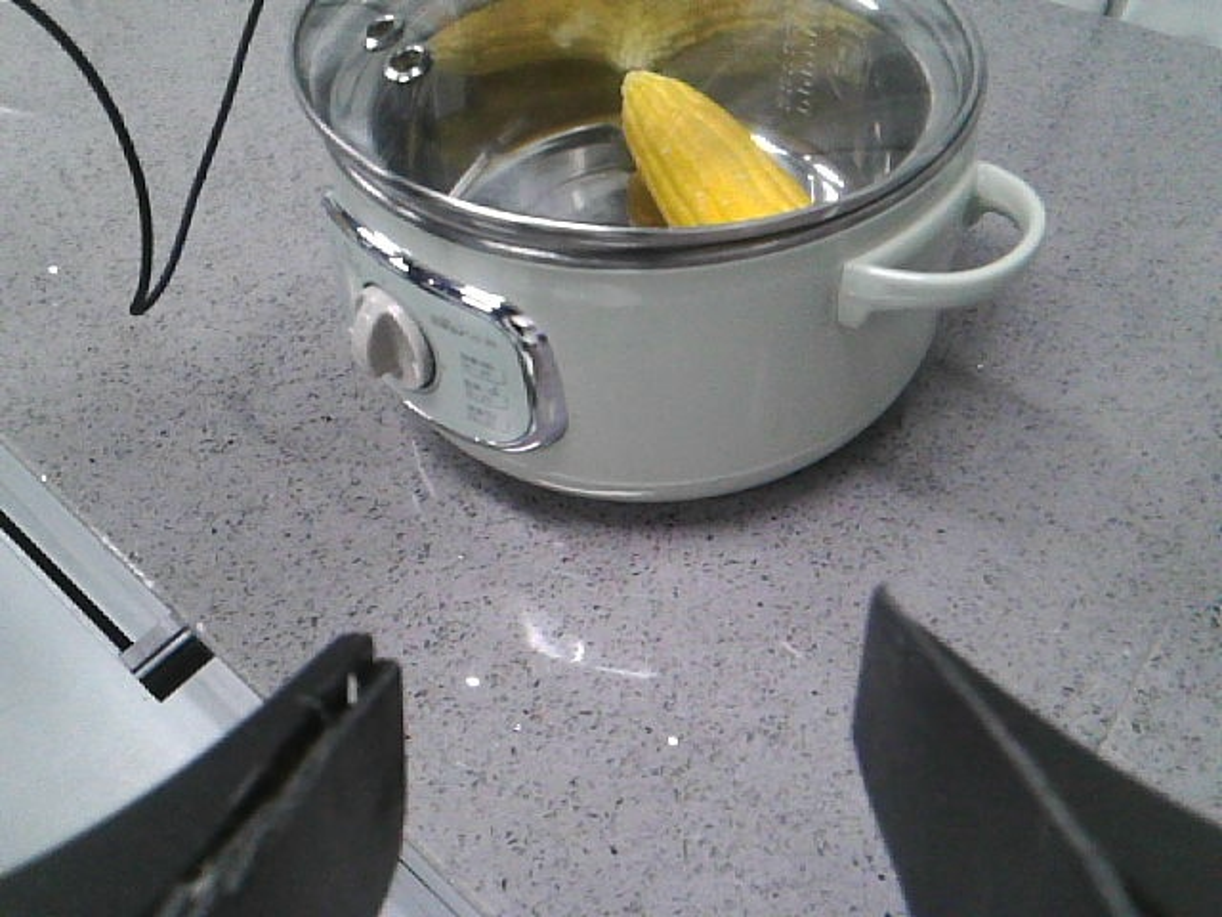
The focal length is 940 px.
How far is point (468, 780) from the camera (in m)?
0.312
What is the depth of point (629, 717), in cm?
32.3
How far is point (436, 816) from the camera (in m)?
0.305
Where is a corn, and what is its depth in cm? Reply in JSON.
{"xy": [707, 172], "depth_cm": 36.8}
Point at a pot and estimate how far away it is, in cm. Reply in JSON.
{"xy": [608, 358], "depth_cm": 29.4}
